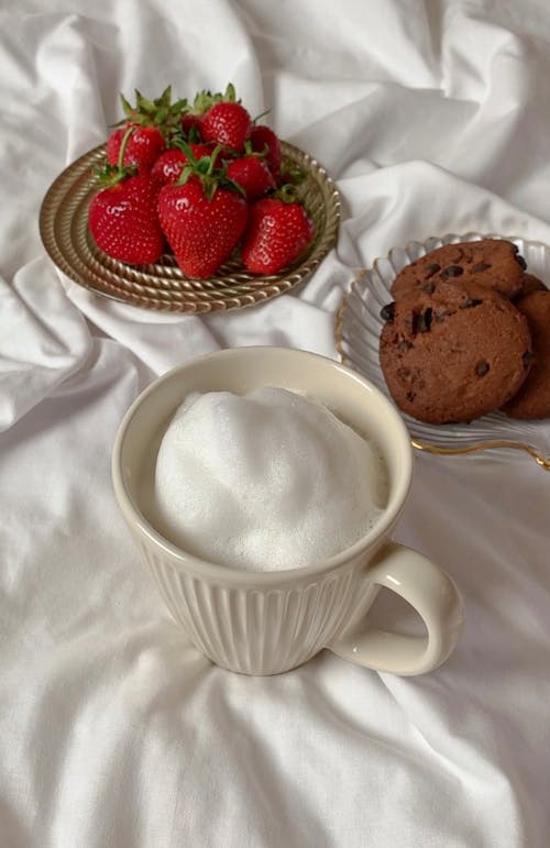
Query: What would you say the width of the chocolate chip cookie seen at (453, 351) is? No need to be exact.
Result: roughly 6 centimeters
Query: What would you say the width of the white ceramic mug seen at (287, 595) is? No need to be exact.
Result: roughly 12 centimeters
Query: What would you say the width of the mug rim seen at (232, 572) is? No need to be exact.
Result: roughly 9 centimeters
